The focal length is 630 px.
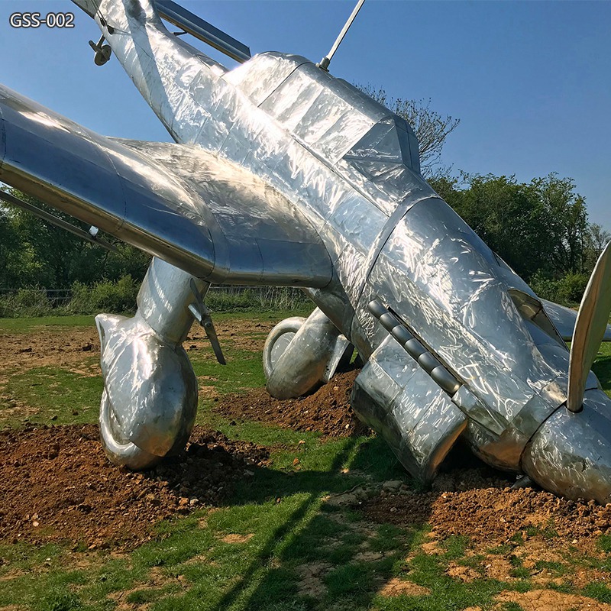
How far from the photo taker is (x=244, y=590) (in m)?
4.39

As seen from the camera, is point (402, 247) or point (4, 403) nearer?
point (402, 247)

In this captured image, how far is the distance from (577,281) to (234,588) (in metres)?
28.3

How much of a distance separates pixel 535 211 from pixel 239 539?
37745 millimetres

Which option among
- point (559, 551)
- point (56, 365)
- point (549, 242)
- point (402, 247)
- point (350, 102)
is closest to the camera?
point (559, 551)

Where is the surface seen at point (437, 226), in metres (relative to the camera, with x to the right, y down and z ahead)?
(1.19, -0.72, 5.67)

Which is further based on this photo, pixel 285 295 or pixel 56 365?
pixel 285 295

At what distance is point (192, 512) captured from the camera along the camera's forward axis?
5.95 meters

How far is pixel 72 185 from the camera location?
4.25 meters

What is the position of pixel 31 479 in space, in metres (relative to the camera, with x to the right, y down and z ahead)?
(-2.82, 1.79, 6.45)

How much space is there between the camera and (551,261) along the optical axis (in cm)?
3972

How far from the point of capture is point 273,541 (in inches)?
203

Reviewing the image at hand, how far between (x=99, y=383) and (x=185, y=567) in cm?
826

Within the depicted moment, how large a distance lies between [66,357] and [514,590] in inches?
536

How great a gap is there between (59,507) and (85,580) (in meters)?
1.32

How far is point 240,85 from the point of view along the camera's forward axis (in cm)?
739

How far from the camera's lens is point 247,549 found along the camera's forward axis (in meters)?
5.06

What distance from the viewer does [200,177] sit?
611cm

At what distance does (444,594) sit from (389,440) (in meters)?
1.61

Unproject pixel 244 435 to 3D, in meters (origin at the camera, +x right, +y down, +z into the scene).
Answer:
(-0.84, 1.80, 8.64)

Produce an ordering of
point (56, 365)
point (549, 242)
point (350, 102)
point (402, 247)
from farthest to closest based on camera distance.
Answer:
point (549, 242)
point (56, 365)
point (350, 102)
point (402, 247)

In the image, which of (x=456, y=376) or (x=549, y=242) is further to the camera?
(x=549, y=242)

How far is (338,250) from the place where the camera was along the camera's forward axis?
599cm
